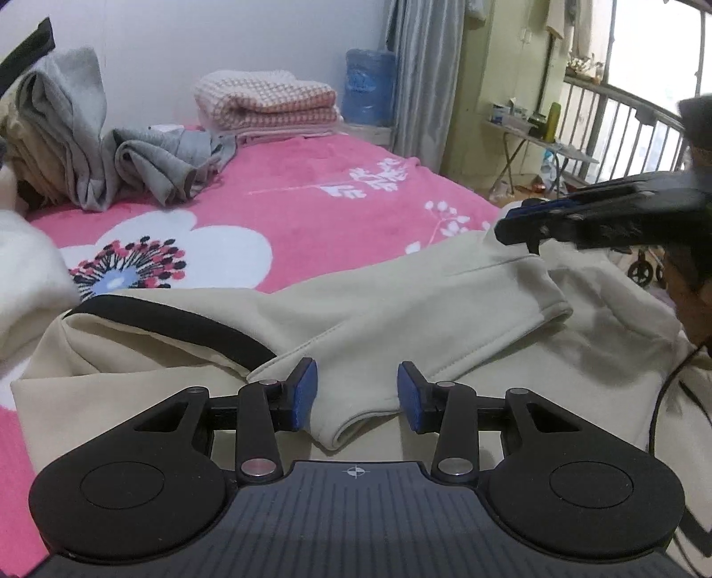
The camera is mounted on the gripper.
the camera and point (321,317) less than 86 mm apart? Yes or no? No
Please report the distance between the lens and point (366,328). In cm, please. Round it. Looks like 16 cm.
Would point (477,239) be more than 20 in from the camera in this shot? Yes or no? No
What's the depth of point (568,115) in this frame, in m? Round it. 2.19 m from the camera.
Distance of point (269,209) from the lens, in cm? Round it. Close to 31 cm.
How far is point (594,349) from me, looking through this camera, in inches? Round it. Depth: 7 in.
